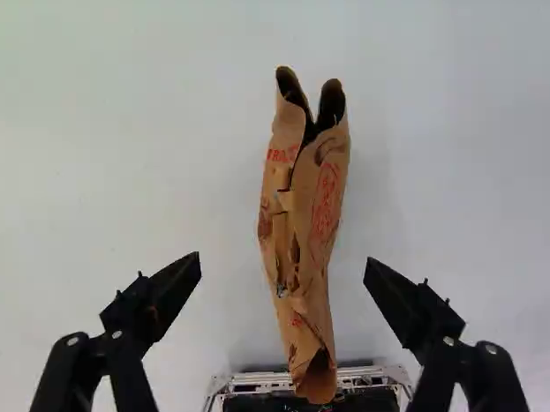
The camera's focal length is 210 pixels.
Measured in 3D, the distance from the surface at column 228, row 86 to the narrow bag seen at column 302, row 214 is forty centimetres.
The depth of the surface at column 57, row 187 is fifty-five centimetres.
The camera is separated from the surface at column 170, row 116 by fifty centimetres.
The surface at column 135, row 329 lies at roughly eleven centimetres from the camera.
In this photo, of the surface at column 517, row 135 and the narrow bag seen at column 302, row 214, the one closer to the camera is the narrow bag seen at column 302, row 214.
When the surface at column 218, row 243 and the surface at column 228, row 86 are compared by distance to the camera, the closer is the surface at column 228, row 86.
